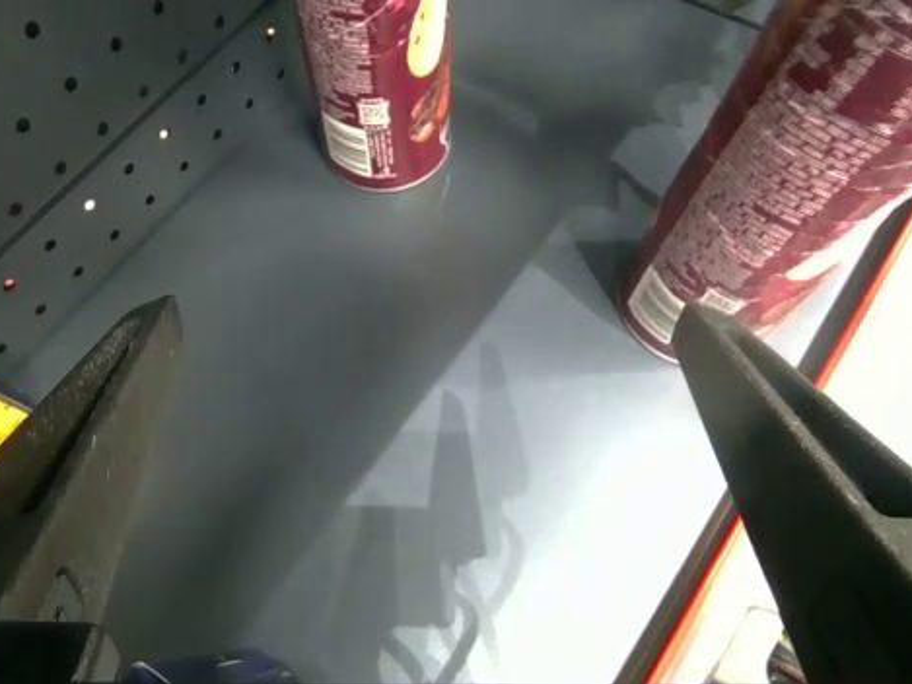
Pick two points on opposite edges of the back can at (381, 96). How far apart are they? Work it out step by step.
Actual size ≈ 6.1 cm
Edge pixels: (315, 96), (450, 96)
Size in pixels = 450 - 315 = 135 px
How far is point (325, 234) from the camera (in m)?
0.312
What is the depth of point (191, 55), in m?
0.280
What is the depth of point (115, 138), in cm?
27.3
